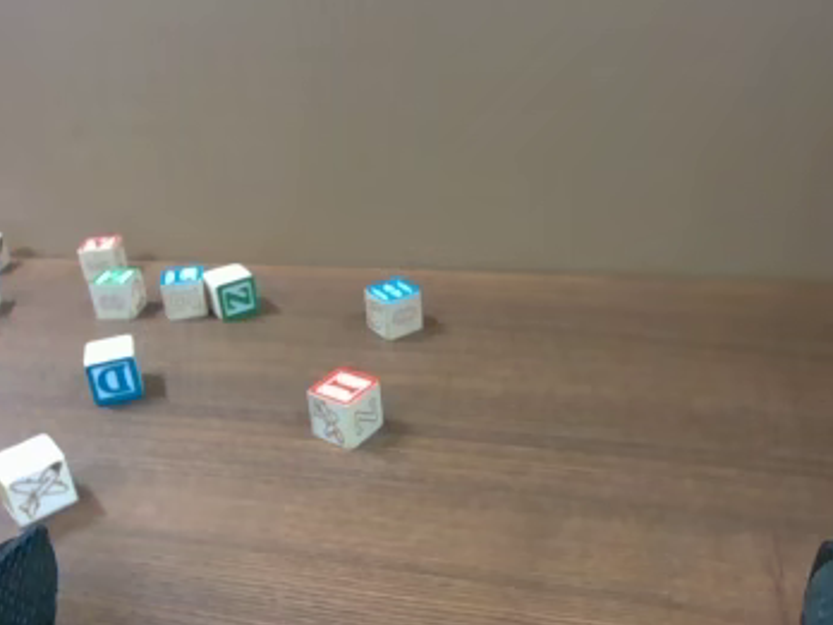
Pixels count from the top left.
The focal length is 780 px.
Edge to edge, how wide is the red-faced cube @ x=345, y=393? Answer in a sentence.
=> It measures about 4 centimeters.
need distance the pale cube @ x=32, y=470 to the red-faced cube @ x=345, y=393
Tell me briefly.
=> 16 centimeters
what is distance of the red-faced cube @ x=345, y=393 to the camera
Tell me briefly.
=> Roughly 42 centimeters.
